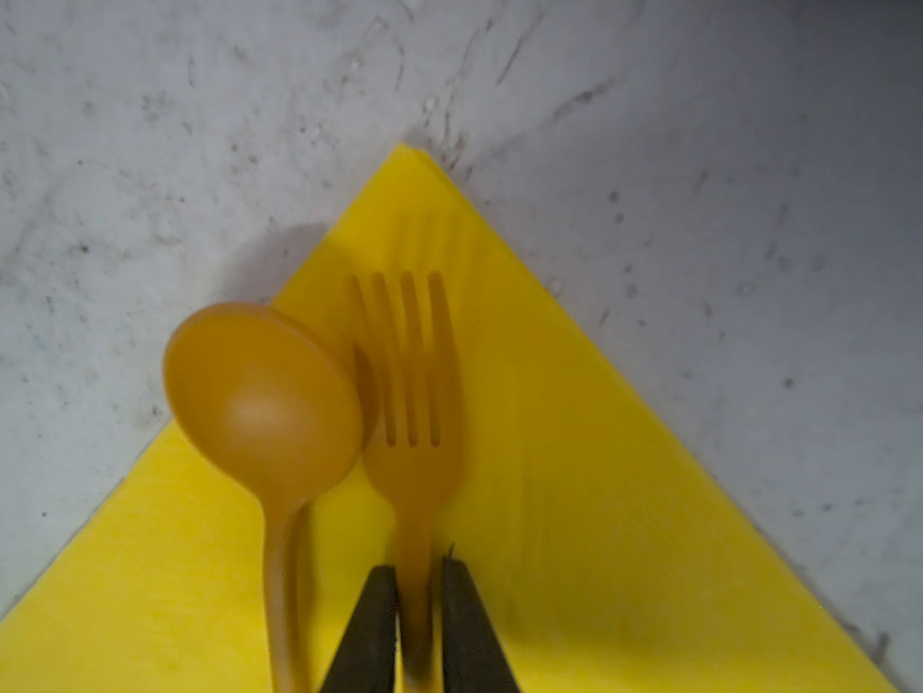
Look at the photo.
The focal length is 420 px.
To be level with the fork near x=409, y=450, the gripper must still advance 0.8 centimetres.
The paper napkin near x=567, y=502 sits 4.0 centimetres from the gripper's fingertips.
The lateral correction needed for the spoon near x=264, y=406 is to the left.
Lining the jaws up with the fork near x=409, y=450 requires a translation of 0.1 centimetres to the right and 3.0 centimetres up.
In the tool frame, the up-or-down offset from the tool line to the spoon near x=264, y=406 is 4.1 centimetres up.
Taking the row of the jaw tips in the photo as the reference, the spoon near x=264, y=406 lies above it.
